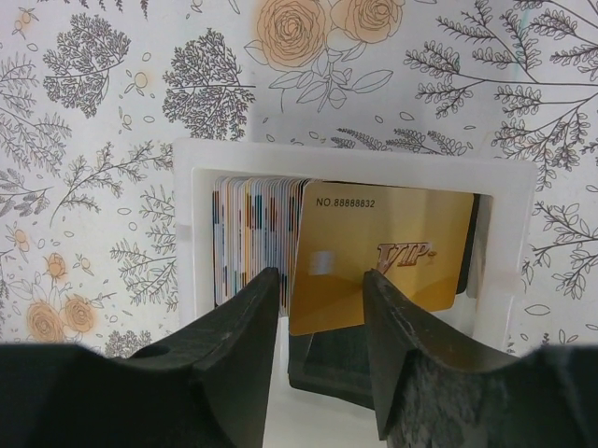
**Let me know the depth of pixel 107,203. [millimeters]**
272 mm

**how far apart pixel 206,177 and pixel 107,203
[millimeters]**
155 mm

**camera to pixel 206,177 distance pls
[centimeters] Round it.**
15 cm

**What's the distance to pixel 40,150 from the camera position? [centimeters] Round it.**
29 cm

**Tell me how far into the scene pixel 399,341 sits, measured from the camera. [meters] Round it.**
0.08 m

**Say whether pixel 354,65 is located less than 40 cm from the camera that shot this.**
yes

